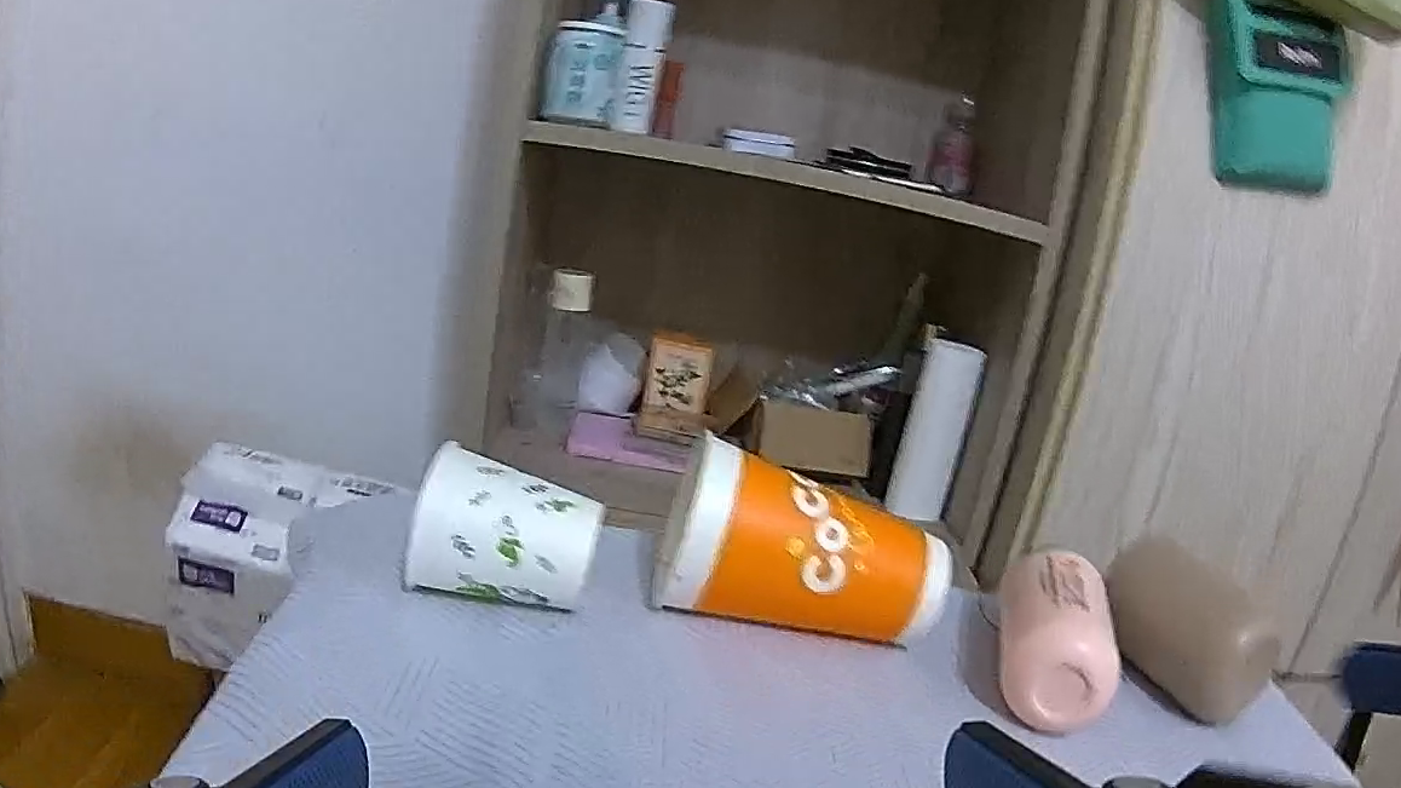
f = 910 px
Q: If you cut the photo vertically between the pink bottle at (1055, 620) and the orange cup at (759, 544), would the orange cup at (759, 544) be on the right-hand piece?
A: no
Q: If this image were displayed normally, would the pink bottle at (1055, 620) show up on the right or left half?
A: right
